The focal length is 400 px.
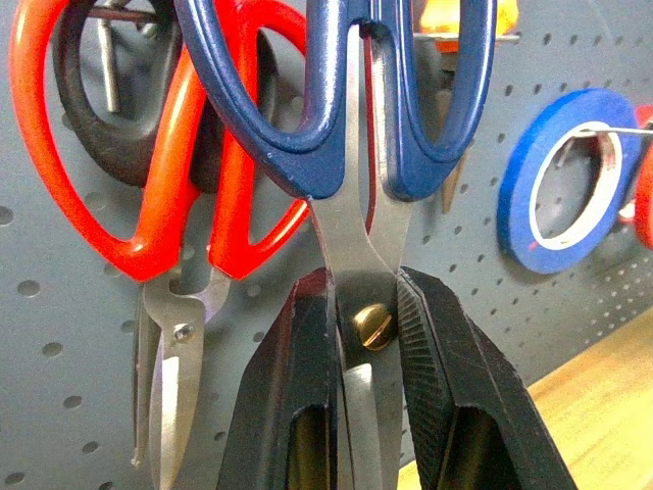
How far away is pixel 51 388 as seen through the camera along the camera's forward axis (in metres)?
0.139

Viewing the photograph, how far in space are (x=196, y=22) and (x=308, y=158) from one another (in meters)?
0.029

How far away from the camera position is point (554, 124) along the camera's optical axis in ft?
0.698

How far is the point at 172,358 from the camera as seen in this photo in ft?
0.406

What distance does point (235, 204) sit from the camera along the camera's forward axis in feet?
0.372

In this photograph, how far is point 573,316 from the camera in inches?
13.47

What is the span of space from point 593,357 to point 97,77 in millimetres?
454

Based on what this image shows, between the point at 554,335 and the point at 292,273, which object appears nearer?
the point at 292,273

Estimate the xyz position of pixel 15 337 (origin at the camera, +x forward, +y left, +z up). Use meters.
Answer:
(0.127, 0.099, -0.028)

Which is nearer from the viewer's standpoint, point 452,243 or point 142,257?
point 142,257

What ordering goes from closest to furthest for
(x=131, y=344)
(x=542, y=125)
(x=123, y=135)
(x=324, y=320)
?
(x=324, y=320)
(x=123, y=135)
(x=131, y=344)
(x=542, y=125)

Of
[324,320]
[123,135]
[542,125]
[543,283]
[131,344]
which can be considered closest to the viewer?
[324,320]

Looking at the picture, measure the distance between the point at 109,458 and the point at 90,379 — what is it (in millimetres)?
42

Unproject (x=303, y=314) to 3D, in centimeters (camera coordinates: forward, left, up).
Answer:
(7.7, 0.4, -1.3)

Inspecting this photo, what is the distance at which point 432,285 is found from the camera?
0.288ft

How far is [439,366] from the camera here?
2.62 inches

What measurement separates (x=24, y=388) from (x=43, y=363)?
0.035ft

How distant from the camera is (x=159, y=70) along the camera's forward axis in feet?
0.347

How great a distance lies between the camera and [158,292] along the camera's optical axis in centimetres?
11.8

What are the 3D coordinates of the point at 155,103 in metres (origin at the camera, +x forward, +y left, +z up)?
(0.108, 0.046, 0.040)

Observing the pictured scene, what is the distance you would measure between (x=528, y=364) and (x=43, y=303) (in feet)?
1.106

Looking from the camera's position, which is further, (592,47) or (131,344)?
(592,47)

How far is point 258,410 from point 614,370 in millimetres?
434
